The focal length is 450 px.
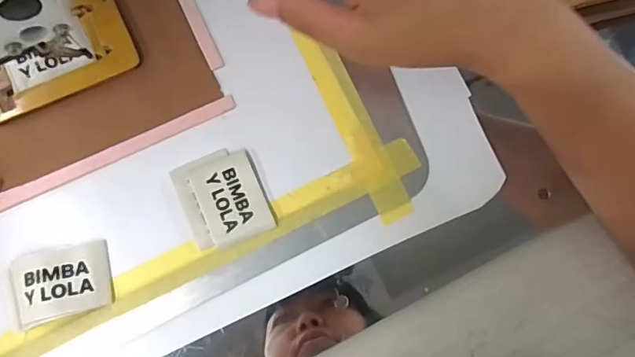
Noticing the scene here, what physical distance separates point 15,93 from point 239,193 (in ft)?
0.543

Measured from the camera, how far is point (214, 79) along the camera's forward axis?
1.035 ft

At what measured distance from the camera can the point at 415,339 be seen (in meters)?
0.309

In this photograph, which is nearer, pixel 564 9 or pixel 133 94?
pixel 564 9

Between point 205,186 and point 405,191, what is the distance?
134mm

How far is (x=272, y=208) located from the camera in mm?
300

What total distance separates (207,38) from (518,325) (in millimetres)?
299

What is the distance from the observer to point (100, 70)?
0.308 m

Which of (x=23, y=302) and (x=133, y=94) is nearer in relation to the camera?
(x=23, y=302)

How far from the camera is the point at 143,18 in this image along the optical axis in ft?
1.038

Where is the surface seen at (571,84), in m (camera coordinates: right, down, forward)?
(0.129, -0.048, 0.227)

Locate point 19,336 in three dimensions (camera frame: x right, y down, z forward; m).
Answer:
(-0.185, 0.098, 0.278)

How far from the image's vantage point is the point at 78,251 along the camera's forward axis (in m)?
0.284

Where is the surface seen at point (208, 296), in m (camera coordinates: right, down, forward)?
(-0.072, 0.078, 0.296)

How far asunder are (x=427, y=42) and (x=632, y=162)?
0.433 feet

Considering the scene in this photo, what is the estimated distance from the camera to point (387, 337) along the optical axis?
1.011ft

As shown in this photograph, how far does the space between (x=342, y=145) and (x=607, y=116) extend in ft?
0.508

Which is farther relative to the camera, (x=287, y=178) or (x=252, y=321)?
(x=252, y=321)

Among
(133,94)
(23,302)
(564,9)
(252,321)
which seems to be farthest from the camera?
(252,321)

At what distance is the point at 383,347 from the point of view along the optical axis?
0.307m

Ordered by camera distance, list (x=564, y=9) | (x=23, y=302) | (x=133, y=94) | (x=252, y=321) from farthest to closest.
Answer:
1. (x=252, y=321)
2. (x=133, y=94)
3. (x=23, y=302)
4. (x=564, y=9)

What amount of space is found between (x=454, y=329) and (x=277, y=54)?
230 millimetres

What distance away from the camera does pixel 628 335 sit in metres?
0.315
